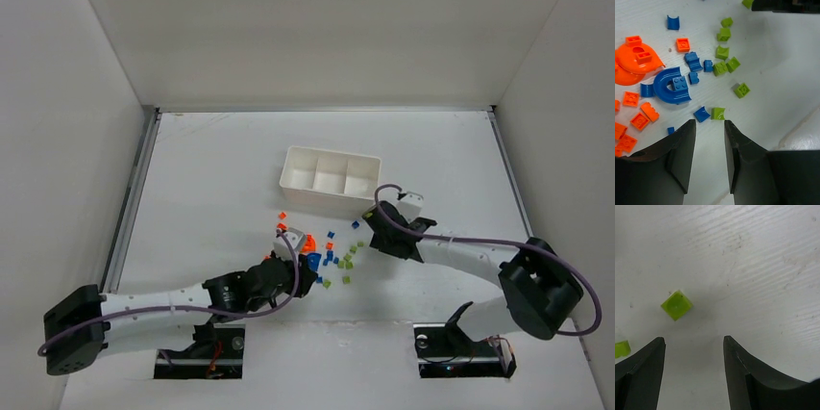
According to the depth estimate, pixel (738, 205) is 15 cm from the camera.
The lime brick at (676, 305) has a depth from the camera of 16 cm.
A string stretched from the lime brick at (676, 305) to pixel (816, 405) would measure 13 cm.
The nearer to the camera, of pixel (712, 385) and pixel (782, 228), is pixel (782, 228).
